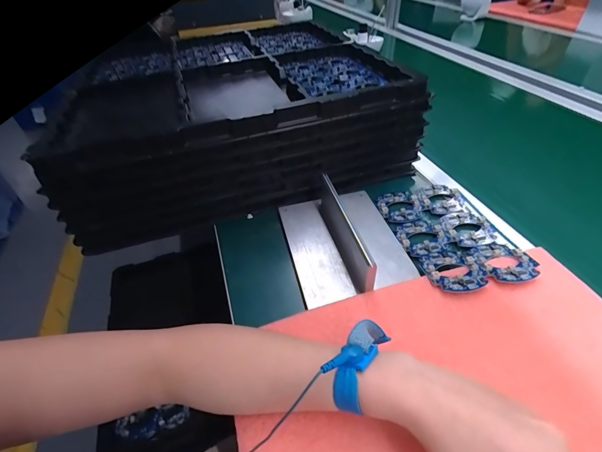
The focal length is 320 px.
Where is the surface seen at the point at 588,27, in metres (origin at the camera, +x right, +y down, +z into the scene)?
(0.982, -0.678, 1.101)

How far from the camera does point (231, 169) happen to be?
43.7 centimetres

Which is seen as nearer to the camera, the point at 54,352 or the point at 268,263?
the point at 54,352

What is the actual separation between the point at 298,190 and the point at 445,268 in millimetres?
236

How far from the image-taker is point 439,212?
18.36 inches

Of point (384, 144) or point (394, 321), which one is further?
point (384, 144)

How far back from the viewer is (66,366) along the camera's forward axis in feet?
0.78

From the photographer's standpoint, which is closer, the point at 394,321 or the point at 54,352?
the point at 54,352

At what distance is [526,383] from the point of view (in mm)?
286

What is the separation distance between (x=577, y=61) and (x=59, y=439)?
1787 millimetres

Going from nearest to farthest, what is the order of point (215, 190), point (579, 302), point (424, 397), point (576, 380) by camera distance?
1. point (424, 397)
2. point (576, 380)
3. point (579, 302)
4. point (215, 190)

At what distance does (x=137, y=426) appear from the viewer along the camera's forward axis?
24.93 inches

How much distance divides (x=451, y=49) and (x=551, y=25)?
38.2 cm

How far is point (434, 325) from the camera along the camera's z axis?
327 millimetres

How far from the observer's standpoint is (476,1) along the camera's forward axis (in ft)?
4.21

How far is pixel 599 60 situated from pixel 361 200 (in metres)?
1.26

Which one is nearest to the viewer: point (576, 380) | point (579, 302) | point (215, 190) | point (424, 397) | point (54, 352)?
point (424, 397)

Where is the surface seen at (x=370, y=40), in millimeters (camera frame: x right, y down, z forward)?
(192, -509, 888)

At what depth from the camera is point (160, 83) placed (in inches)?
21.23

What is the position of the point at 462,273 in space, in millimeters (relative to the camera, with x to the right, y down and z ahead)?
(183, 54, 366)

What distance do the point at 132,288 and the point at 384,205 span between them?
796mm

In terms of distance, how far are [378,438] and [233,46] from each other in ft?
2.40

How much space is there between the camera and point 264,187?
47.7cm
